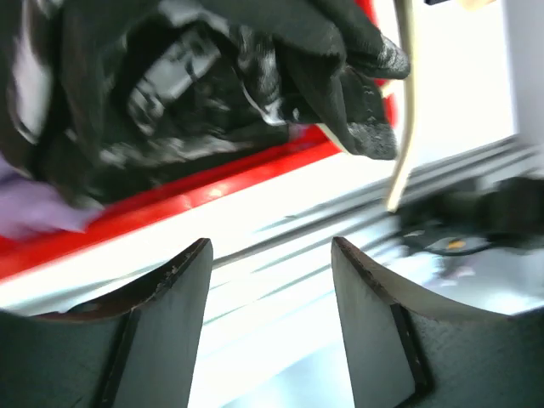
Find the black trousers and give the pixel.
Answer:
(212, 76)

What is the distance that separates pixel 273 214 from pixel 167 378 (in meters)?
0.27

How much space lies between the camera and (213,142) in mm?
266

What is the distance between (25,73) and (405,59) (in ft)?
0.61

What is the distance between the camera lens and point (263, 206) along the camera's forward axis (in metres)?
0.35

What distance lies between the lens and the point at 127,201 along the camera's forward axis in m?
0.23

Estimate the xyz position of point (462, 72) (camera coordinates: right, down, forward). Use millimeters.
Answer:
(291, -196, 520)

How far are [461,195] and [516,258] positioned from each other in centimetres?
28.4

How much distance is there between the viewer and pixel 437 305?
2.97 inches

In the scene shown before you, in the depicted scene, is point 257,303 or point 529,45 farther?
point 529,45

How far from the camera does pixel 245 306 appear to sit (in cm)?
33.6

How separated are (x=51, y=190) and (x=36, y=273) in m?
0.09

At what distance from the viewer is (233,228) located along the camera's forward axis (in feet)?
1.08

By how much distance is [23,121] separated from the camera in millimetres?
173

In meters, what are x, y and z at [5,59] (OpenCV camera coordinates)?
(-0.139, -0.071, 0.169)

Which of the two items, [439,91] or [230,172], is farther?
[439,91]

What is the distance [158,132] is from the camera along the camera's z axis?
0.25 metres

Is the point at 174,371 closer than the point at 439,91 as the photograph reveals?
Yes
